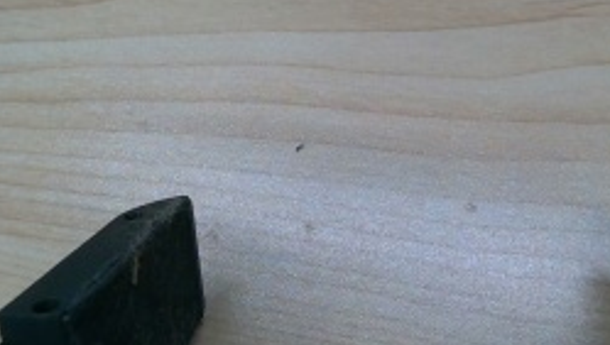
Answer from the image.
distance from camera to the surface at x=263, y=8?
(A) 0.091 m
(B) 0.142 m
B
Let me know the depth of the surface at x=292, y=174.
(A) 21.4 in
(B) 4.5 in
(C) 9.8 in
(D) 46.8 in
B
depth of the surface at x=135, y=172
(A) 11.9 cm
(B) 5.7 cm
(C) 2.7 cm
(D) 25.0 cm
A
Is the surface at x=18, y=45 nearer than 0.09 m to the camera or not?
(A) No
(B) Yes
A
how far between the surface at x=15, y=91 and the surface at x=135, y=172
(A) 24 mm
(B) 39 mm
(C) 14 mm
B
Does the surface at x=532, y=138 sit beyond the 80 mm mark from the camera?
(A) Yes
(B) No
A
